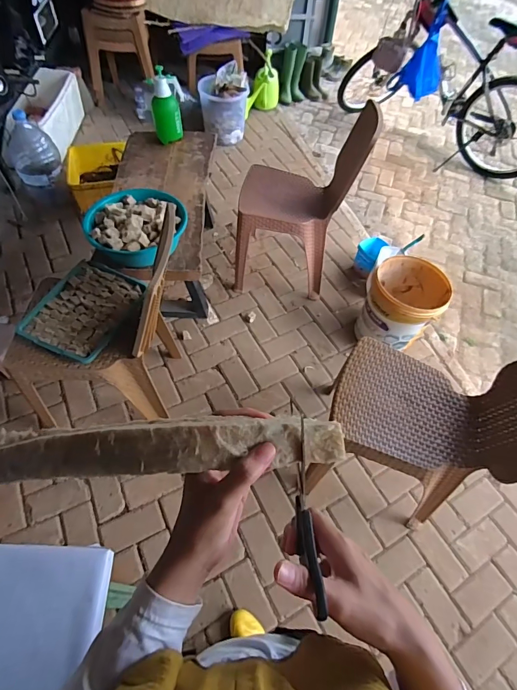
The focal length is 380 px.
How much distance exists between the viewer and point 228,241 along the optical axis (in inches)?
84.27

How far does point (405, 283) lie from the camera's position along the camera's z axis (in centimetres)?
168.5

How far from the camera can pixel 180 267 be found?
141.0 centimetres

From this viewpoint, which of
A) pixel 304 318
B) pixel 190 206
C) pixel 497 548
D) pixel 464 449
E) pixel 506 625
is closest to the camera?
pixel 464 449

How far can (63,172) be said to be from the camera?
2.17 m

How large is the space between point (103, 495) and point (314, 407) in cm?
85.5

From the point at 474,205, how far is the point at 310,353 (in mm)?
1668

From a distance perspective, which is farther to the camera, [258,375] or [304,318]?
[304,318]

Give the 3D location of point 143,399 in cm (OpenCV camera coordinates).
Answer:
(-40.0, 19.0, 131.4)

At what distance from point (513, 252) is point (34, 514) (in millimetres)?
2682

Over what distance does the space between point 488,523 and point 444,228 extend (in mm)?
1684

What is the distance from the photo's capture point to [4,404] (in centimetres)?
152.8

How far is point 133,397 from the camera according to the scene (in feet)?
4.24

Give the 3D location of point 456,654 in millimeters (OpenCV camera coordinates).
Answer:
(588, 919, 1124)

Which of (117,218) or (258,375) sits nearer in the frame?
(117,218)

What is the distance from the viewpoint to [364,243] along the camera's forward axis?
1956 millimetres

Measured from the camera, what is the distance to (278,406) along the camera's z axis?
1557 mm

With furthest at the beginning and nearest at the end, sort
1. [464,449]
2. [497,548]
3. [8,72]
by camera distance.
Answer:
1. [8,72]
2. [497,548]
3. [464,449]

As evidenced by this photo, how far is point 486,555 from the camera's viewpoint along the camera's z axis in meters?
1.28

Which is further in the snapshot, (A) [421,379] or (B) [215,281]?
(B) [215,281]

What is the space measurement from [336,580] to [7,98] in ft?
8.72

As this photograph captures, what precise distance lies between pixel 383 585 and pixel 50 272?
84.51 inches

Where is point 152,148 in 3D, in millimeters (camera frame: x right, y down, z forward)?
(-514, -948, 1827)
